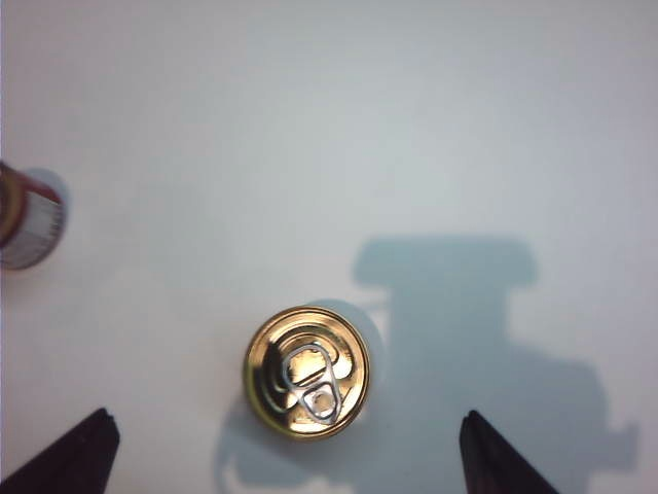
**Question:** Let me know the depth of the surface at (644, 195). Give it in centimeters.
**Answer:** 22.4 centimetres.

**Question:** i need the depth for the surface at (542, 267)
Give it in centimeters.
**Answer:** 22.3 centimetres.

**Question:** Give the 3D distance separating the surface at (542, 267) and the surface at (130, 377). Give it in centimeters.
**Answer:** 21.2 centimetres.

